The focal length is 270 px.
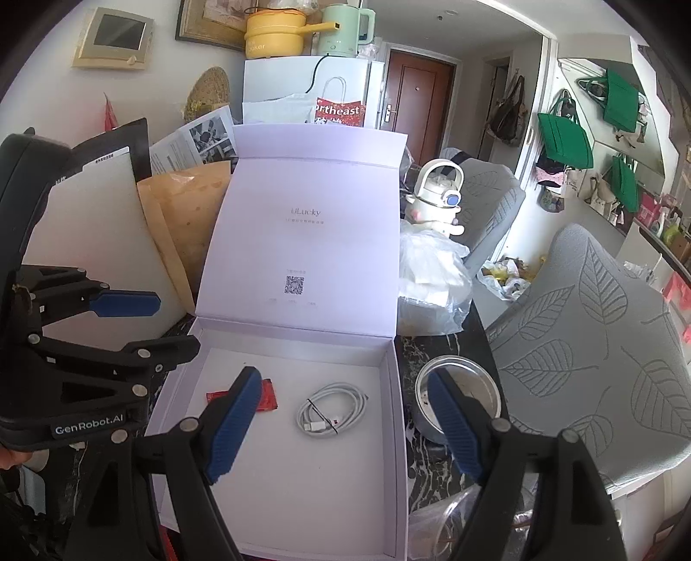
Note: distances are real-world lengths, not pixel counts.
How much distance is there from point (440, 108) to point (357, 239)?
3942 mm

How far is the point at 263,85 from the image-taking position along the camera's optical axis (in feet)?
2.321

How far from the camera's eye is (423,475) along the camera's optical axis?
0.219 metres

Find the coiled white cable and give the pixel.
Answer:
[331,410]

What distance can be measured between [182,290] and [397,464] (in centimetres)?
32.8

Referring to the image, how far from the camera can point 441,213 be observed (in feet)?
1.437

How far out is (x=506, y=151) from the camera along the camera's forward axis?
1586 mm

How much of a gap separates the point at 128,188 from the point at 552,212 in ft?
7.618

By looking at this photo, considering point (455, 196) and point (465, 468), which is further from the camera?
point (455, 196)

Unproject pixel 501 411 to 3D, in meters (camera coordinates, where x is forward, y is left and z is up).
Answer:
(0.277, -0.204, -0.145)

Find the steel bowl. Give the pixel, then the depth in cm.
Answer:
(478, 388), 26.3 cm

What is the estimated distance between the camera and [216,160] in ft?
1.710

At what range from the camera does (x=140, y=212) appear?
9.76 inches

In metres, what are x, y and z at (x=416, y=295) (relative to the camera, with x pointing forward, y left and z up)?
(0.288, -0.082, 0.003)

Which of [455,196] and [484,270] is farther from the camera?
[484,270]

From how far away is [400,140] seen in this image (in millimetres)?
286

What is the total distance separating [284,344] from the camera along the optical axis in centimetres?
29.2

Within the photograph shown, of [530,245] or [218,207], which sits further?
[530,245]

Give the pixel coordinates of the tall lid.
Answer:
(311,242)

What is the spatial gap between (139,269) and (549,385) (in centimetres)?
61.8
